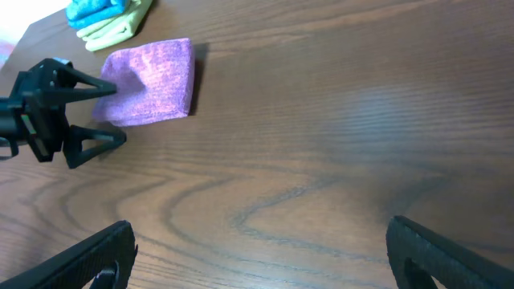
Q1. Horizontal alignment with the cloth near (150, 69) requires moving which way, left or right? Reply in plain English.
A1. It's left for the cloth near (150, 69).

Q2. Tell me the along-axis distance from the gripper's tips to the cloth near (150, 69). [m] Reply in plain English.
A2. 0.297 m forward.

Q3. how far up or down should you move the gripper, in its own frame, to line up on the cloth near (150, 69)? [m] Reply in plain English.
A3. Approximately 0.015 m up.

